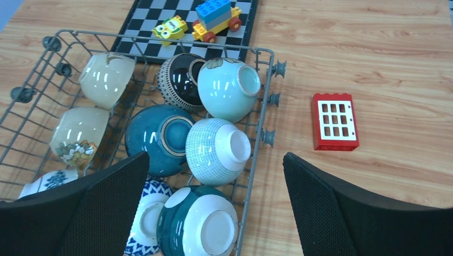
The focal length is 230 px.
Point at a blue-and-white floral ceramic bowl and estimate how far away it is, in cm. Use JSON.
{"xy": [228, 78], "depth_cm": 35.8}
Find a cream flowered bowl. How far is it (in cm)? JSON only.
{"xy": [79, 130], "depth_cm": 36.2}
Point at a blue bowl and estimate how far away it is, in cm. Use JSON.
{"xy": [159, 126], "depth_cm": 32.9}
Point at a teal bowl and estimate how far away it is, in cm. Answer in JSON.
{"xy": [197, 222], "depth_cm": 27.7}
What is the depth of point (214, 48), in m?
0.494
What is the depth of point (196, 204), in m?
0.290
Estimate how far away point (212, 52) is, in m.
0.492
